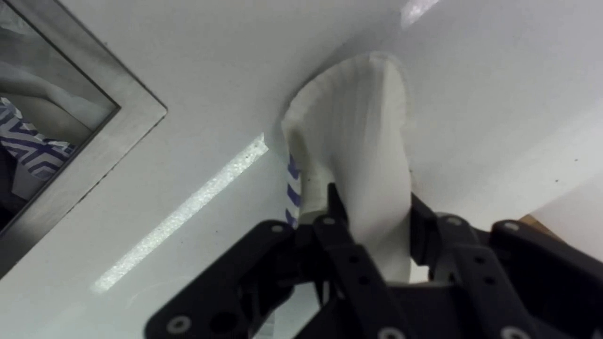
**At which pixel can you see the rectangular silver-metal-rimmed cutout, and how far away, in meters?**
[101, 153], 0.186 meters

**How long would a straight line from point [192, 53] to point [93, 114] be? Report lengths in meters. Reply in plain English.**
They're about 0.247 meters apart.

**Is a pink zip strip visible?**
No

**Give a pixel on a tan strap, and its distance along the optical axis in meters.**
I can't answer that: there isn't a tan strap in the photo.

